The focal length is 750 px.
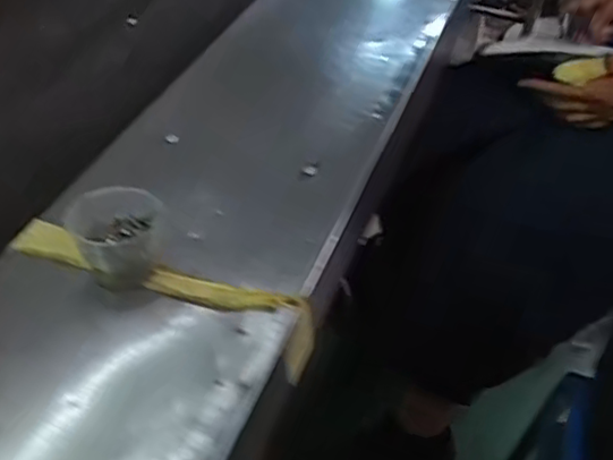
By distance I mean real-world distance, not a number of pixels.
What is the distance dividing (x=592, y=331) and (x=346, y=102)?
52.5 centimetres

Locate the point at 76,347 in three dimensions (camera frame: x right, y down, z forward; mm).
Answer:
(-150, 76, 478)

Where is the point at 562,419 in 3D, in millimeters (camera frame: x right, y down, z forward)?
(289, 215, 848)

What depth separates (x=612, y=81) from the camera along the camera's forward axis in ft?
2.99

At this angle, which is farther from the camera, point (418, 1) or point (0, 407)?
point (418, 1)

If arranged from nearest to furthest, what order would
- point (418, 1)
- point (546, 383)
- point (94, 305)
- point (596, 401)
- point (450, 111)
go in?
point (94, 305), point (596, 401), point (418, 1), point (450, 111), point (546, 383)

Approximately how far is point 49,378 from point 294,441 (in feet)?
2.66

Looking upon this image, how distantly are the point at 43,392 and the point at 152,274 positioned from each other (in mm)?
112

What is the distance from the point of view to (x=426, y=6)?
88.4cm

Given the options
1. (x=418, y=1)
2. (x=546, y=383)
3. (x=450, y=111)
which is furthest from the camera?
(x=546, y=383)

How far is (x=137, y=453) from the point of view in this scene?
42.0 centimetres

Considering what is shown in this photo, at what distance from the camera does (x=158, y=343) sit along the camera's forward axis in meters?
0.48

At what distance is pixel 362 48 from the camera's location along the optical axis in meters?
0.84

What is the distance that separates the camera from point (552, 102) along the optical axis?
95.6 centimetres

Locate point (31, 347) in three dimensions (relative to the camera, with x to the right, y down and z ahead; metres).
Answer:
(-0.179, 0.076, 0.477)

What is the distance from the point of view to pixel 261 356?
1.544 ft

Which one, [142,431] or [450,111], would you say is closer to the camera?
[142,431]

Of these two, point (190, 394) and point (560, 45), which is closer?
point (190, 394)

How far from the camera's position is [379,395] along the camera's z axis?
1.17 m

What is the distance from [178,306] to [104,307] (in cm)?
5.1

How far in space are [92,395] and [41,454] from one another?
0.150ft

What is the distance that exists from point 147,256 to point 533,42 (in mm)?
643

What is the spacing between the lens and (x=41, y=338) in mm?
484
